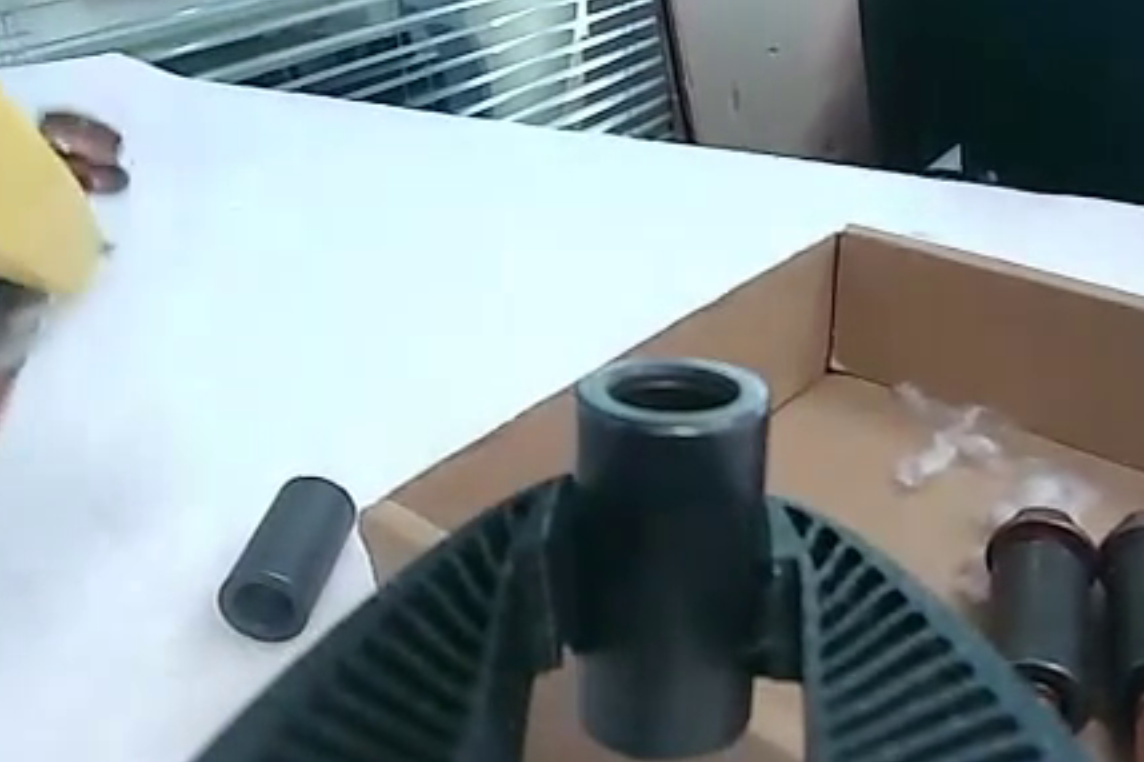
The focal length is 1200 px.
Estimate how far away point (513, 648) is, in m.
0.106
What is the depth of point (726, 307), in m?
0.283
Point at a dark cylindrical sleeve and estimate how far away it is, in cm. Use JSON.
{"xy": [673, 454], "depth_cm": 10.8}
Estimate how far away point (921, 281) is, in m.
0.300
